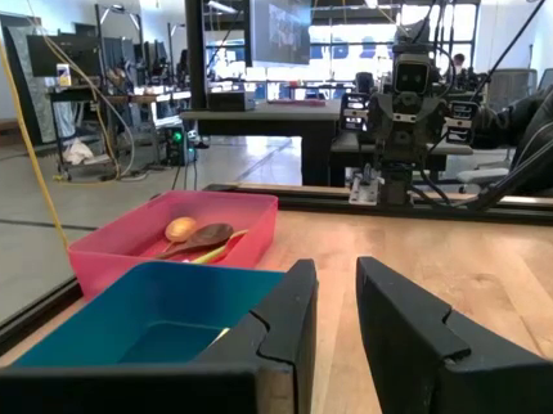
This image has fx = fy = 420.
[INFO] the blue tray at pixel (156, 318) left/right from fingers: left by 151 millimetres
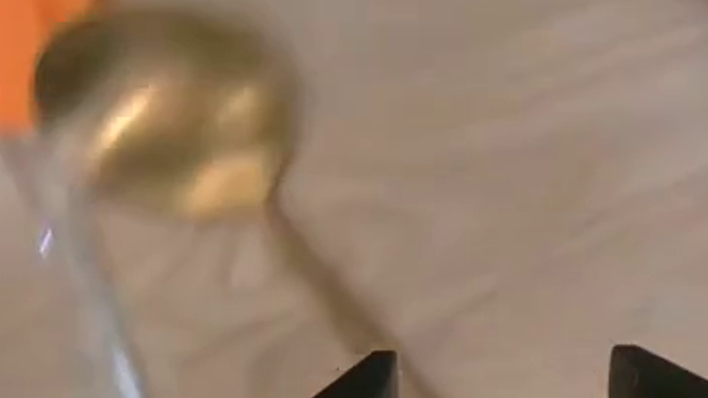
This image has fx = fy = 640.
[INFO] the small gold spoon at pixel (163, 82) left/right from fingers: left by 75 millimetres
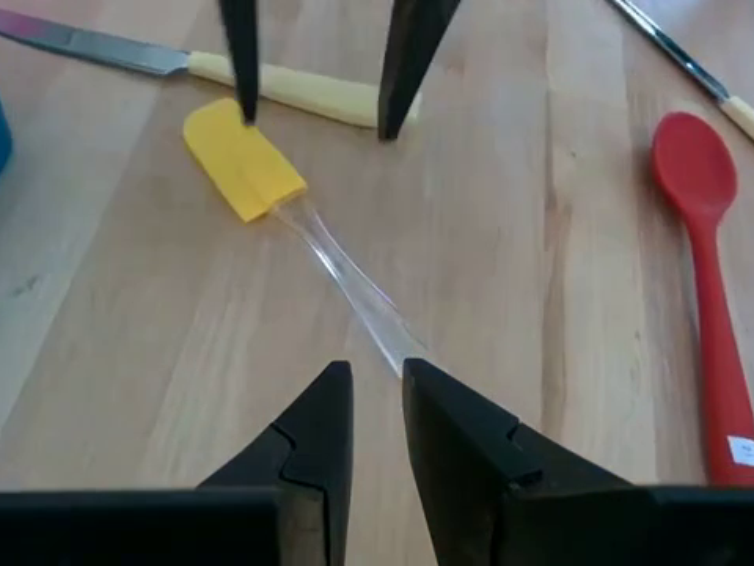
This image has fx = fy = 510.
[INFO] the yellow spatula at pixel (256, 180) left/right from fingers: left by 40 millimetres
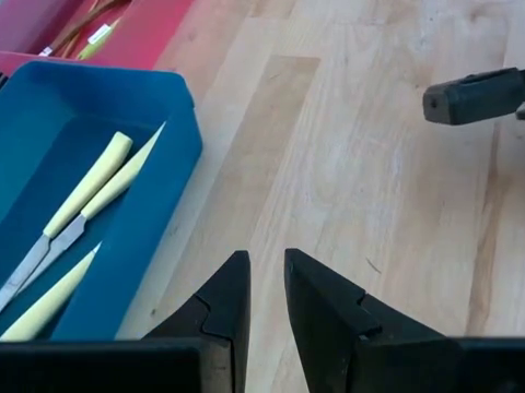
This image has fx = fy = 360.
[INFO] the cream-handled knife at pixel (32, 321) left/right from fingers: left by 155 millimetres
